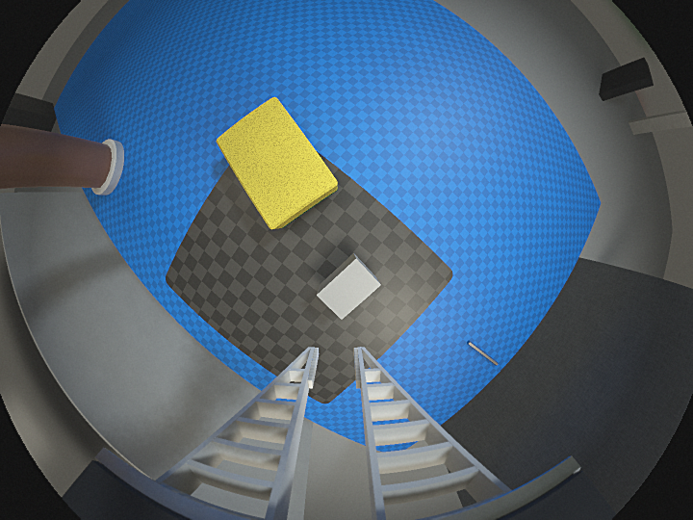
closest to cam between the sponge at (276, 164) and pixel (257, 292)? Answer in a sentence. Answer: The sponge at (276, 164) and pixel (257, 292) differ in depth, and the closer of them is the sponge at (276, 164).
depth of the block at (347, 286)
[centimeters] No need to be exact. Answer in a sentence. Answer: The distance from the camera to the block at (347, 286) is 21 cm.
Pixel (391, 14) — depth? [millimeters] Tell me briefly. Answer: From the lens, pixel (391, 14) is about 190 mm away.
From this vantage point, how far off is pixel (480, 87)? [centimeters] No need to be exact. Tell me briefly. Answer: In camera coordinates, pixel (480, 87) has a depth of 21 cm.
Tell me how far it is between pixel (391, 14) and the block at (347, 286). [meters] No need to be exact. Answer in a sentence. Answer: The Euclidean distance from pixel (391, 14) to the block at (347, 286) measures 0.38 m.
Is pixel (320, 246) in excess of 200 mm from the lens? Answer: yes
